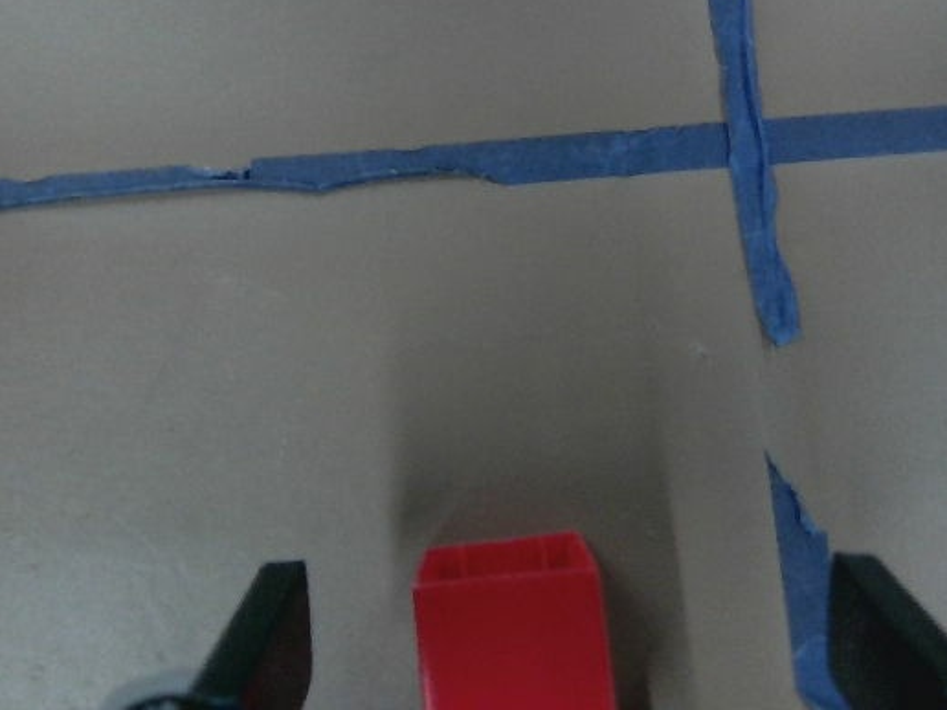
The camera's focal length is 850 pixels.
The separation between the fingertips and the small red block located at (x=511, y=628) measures 23mm.
